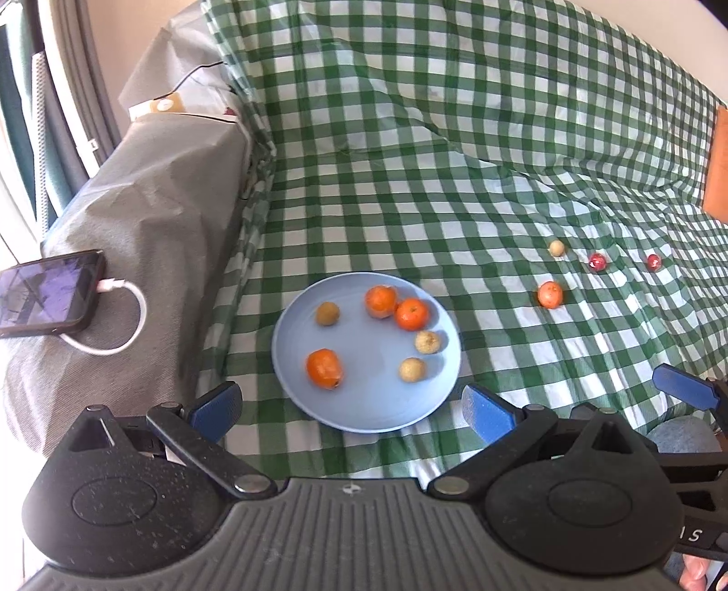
**Question:** I'm checking: the light blue plate seen at x=364, y=409 further than 60 centimetres from the camera? True or false?
**Answer:** false

**Question:** I'm checking: the backrest seen at x=455, y=91 further than 110 centimetres from the camera? True or false?
**Answer:** false

**Question:** I'm checking: the grey covered block seen at x=150, y=237 further than 40 centimetres from the camera? True or false?
**Answer:** false

**Question:** I'm checking: the surface at x=523, y=386 further than 20 centimetres from the camera? True or false?
**Answer:** true

**Question:** I'm checking: the tan fruit seen at x=556, y=248 further than 20 centimetres from the camera? True or false?
**Answer:** true

**Question:** I'm checking: the surface at x=471, y=290 further than 80 centimetres from the camera? True or false?
**Answer:** false

**Question:** When you look at this picture and think about how far things are from the camera, which would you say is nearer, the surface at x=592, y=123 or the surface at x=500, y=420?
**Answer:** surface at x=500, y=420

**Question:** What depth would a depth sensor at the camera report for the surface at x=134, y=191 in cm?
**Answer:** 28.4

